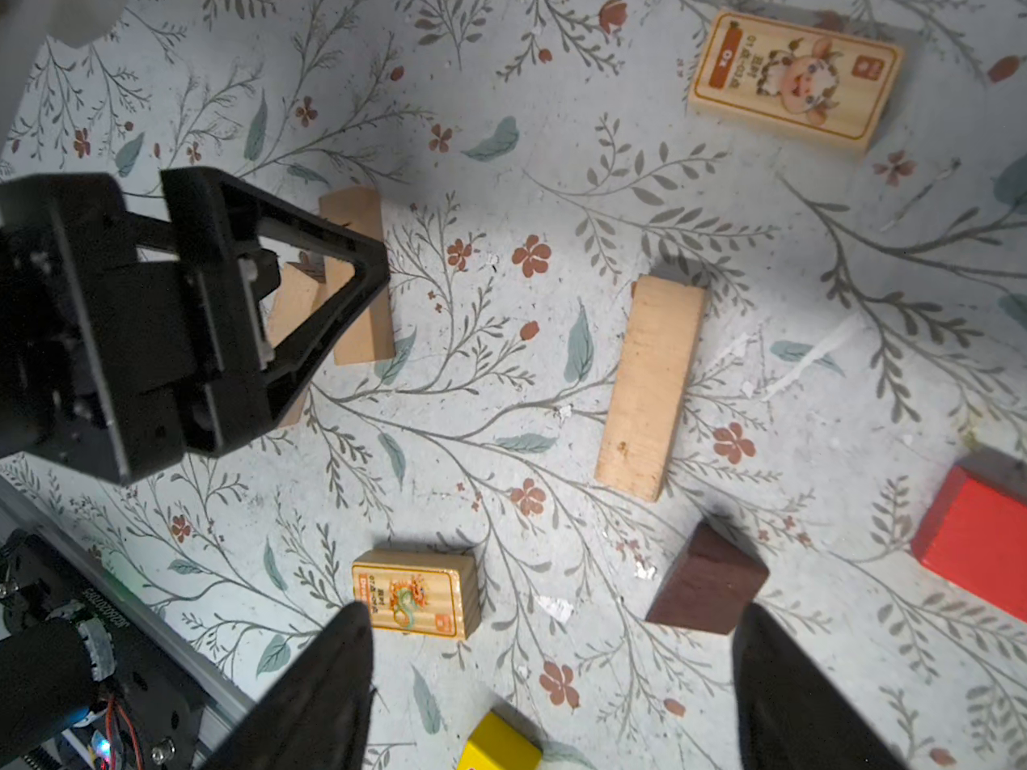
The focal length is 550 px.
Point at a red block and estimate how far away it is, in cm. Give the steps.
Location: (988, 541)
Opposite edges: (969, 591), (1018, 501)
Size in the image = √((1018 − 969)² + (591 − 501)²) = 102 px
Physical size ≈ 2.9 cm
Depth = focal length × physical size ÷ size in the image = 550 × 2.9 ÷ 102 = 15.6 cm
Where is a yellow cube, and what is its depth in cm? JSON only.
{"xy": [497, 763], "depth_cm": 22.2}
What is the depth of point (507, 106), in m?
0.232
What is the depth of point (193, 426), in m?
0.140
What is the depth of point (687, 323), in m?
0.190
